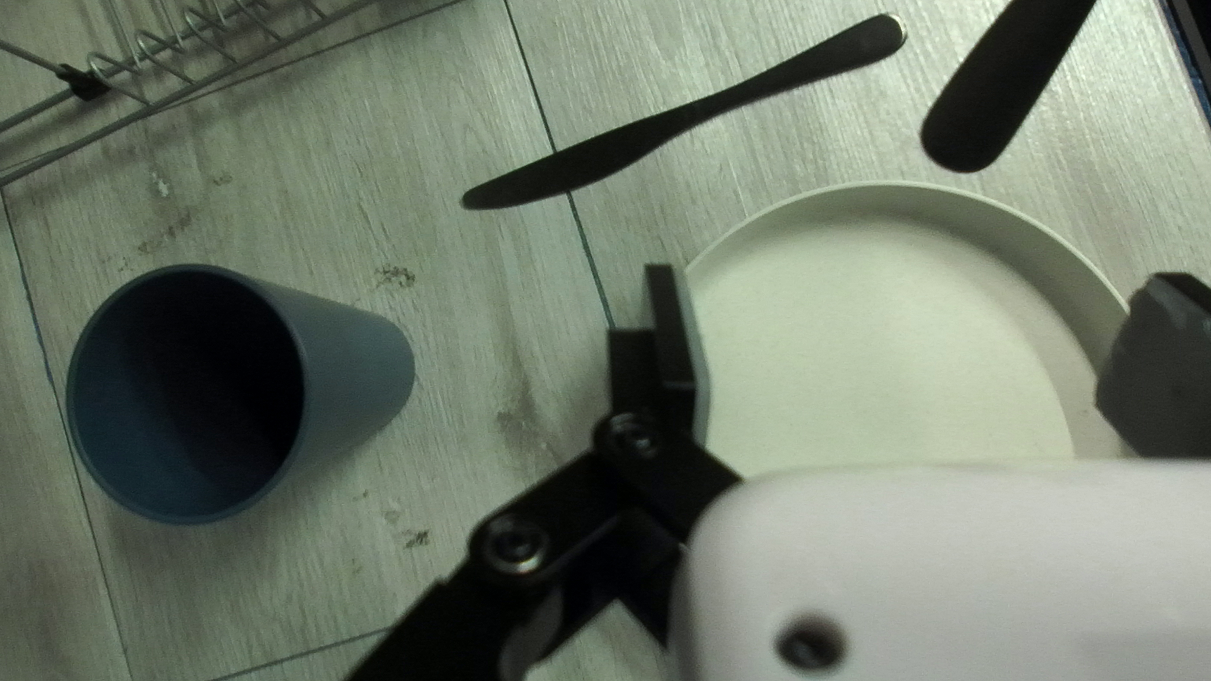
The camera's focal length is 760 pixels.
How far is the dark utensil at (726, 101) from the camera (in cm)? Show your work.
Real span ≈ 23.5 cm
Opposite edges: (476, 209), (902, 27)
Span in pixels = √((902 − 476)² + (209 − 27)²) = 463 px
Depth = focal length × real span / span in pixels = 760 × 23.5 / 463 = 38.6 cm
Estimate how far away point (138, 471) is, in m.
0.272
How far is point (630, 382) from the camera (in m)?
0.123
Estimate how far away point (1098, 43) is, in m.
0.373
